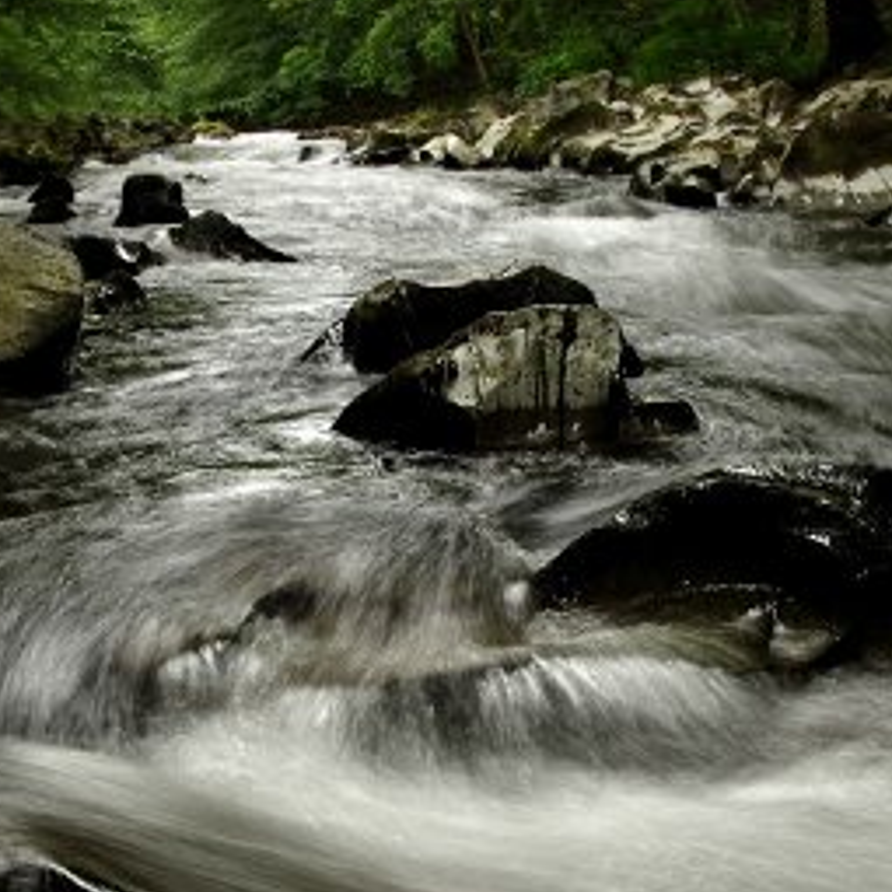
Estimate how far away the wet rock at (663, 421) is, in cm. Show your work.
Edge pixels: (620, 425), (699, 425)
Actual span ≈ 30.5 cm
Span in the image = 699 - 620 = 79 px
Focal length ≈ 1380 px
Depth = focal length · actual span / span in the image = 1380 · 30.5 / 79 = 532.8 cm
